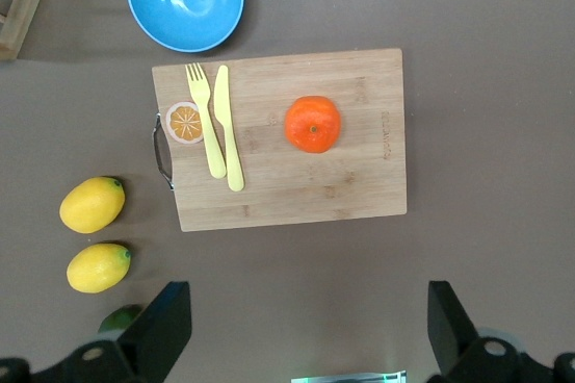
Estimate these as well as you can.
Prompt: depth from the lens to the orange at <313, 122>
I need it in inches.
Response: Around 19.4 in.

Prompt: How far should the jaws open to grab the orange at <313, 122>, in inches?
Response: Around 2.7 in.

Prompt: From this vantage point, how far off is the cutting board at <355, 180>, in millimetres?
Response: Around 575 mm.

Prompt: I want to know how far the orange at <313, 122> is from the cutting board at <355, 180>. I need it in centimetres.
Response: Around 12.7 cm.

